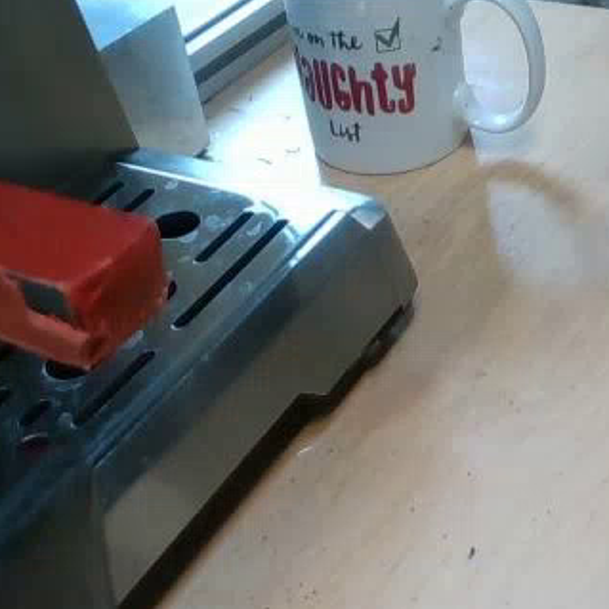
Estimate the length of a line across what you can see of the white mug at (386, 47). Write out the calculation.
True size ~ 11.2 cm
Endpoints: (299, 66), (534, 16)
Size in the image = sqrt((534 - 299)**2 + (66 - 16)**2) = 240 px
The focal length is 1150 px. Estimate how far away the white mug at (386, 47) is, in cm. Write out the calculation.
Distance from the camera = focal length * true size / size in the image = 1150 * 11.2 / 240 = 53.7 cm
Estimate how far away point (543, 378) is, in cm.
42.9
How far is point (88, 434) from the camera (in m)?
0.350
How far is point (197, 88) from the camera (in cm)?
57.9
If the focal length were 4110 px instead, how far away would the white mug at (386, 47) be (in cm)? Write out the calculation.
Distance from the camera = focal length * true size / size in the image = 4110 * 11.2 / 240 = 191.8 cm
